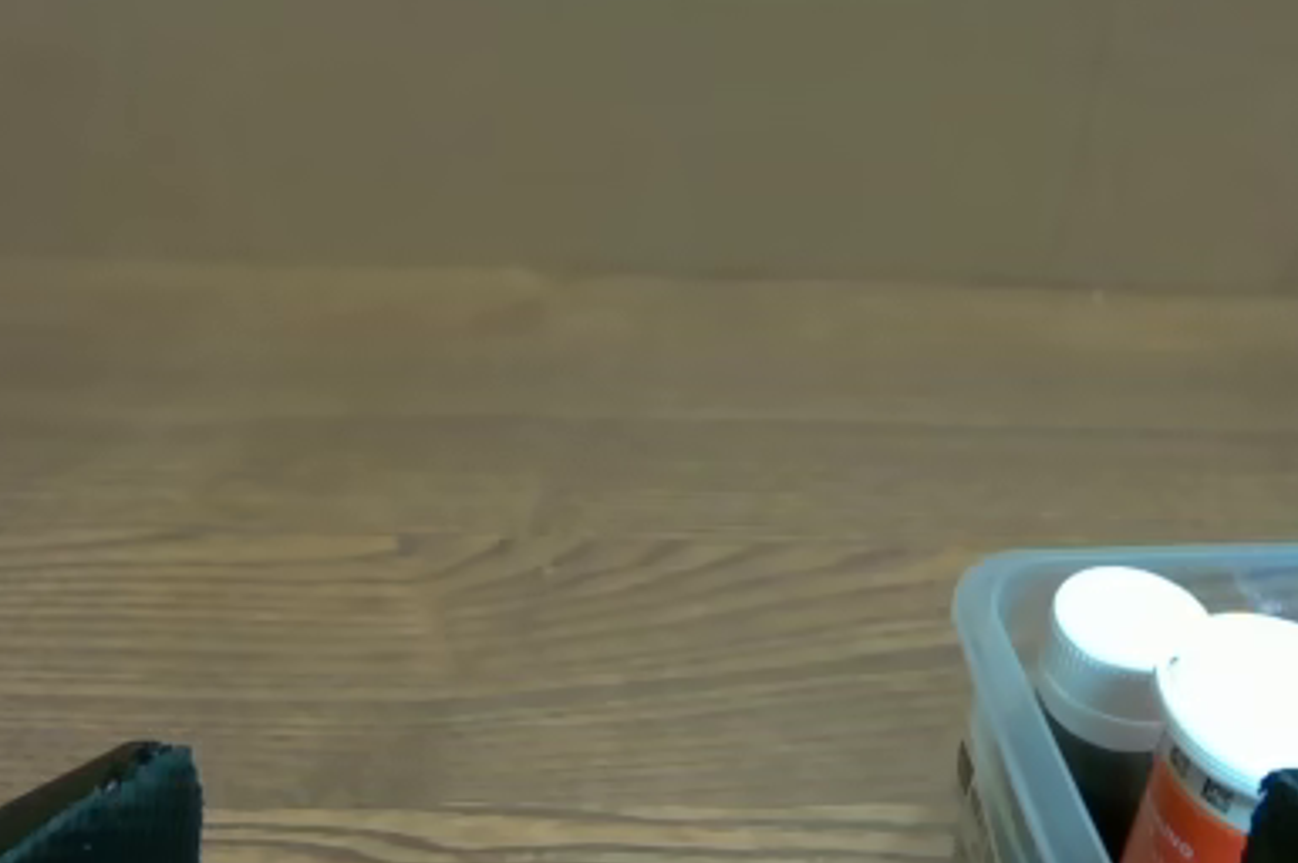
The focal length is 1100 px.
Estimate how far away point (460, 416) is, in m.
0.477
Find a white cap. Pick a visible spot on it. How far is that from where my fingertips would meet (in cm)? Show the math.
Where the fingertips would meet: at (708, 808), depth ~ 9.5 cm
White cap: at (1124, 608), depth ~ 20.4 cm
Ahead = object depth - fingertip depth = 20.4 - 9.5 = 10.9 cm
Right of the fingertips ~ 7.7 cm
Down from the fingertips ~ 0.1 cm
Straight-line distance = sqrt(ahead**2 + right**2 + down**2) = sqrt(10.9**2 + 7.7**2 + 0.1**2) = 13.3 cm
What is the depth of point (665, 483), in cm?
44.0
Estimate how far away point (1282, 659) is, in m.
0.157
